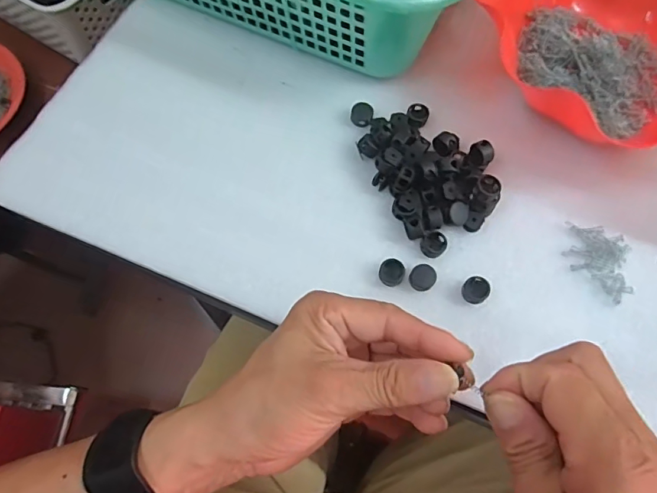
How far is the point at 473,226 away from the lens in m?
0.327

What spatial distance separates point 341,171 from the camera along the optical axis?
34.9 cm

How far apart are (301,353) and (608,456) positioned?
13.5cm

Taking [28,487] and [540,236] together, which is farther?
[540,236]

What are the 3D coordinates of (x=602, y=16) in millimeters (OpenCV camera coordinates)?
(238, -199, 404)

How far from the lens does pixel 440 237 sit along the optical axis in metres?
0.323

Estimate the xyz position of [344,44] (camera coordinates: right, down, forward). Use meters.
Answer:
(0.012, -0.153, 0.353)

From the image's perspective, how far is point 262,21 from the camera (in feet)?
1.239

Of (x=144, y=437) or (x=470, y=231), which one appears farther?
(x=470, y=231)

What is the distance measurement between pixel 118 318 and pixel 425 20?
91.7 cm

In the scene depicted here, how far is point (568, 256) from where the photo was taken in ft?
1.068

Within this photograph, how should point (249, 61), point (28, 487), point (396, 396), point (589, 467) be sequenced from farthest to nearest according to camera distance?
point (249, 61) > point (28, 487) > point (396, 396) > point (589, 467)

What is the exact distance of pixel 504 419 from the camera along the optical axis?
0.210 meters

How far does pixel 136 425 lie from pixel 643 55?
0.467 metres

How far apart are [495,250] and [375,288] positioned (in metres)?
0.091

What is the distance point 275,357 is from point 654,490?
164mm

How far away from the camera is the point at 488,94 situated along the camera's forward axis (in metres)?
0.374

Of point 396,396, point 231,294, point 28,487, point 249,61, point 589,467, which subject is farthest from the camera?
point 249,61

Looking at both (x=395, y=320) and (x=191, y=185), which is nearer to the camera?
(x=395, y=320)

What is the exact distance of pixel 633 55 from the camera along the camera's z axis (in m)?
0.392

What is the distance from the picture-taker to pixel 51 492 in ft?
0.792

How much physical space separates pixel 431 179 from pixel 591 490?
8.05 inches

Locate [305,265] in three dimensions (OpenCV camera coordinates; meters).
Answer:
(-0.016, 0.013, 0.324)
